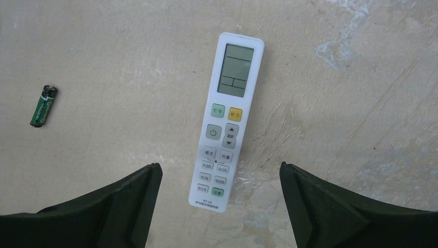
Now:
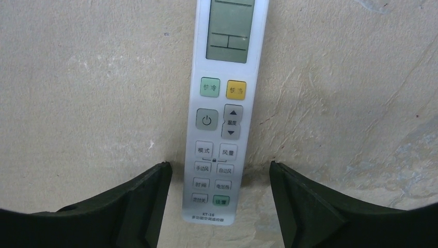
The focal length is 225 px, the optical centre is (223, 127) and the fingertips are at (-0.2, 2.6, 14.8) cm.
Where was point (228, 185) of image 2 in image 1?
[223, 180]
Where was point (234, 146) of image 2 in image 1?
[230, 153]
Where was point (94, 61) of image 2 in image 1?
[145, 85]
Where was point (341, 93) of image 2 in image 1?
[314, 125]
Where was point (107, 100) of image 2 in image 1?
[148, 111]
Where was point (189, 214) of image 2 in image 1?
[193, 199]
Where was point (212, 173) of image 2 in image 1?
[213, 170]
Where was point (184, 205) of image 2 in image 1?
[191, 192]
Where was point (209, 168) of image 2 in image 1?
[211, 167]
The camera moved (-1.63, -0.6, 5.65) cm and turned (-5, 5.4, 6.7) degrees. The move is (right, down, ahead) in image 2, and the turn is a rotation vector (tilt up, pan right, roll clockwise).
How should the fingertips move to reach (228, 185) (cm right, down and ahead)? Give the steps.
In image 1: (223, 180)
Lens distortion: small
Corrected for the turn = (223, 180) rotated by (5, -5.4, -6.7) degrees = (207, 161)
Disparity in y = 161 - 185 = -24 px
Pixels from centre = 161 - 127 = 34 px
Depth = (focal length * move down - pixels from centre * move ahead) / disparity = (225 * (-0.6) - 34 * 5.65) / (-24) = (-135 - 192.1) / (-24) = -327.1 / (-24) = 13.6 cm
Right of the camera = (x - centre x) * depth / focal length = (228 - 223) * 13.6 / 225 = 0.3 cm
Down from the camera = (y - centre y) * depth / focal length = (185 - 127) * 13.6 / 225 = 3.5 cm
From the fingertips = (right, down, depth) - fingertips = (0.3, 3.5, 13.6) - (-0.2, 2.6, 14.8) = (0.5, 0.9, -1.2) cm
If I closed now, would that point be between the fingertips? yes
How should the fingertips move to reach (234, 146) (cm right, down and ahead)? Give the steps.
In image 1: (230, 153)
Lens distortion: small
Corrected for the turn = (230, 153) rotated by (5, -5.4, -6.7) degrees = (211, 134)
Disparity in x = 211 - 234 = -23 px
Pixels from centre = 211 - 223 = -12 px
Depth = (focal length * move right - pixels from centre * move ahead) / disparity = (225 * (-1.63) - (-12) * 5.65) / (-23) = (-366.75 - (-67.8)) / (-23) = -298.95 / (-23) = 13.0 cm
Right of the camera = (x - centre x) * depth / focal length = (234 - 223) * 13.0 / 225 = 0.6 cm
Down from the camera = (y - centre y) * depth / focal length = (146 - 127) * 13.0 / 225 = 1.1 cm
From the fingertips = (right, down, depth) - fingertips = (0.6, 1.1, 13.0) - (-0.2, 2.6, 14.8) = (0.8, -1.5, -1.8) cm
If I closed now, would that point be between the fingertips? no
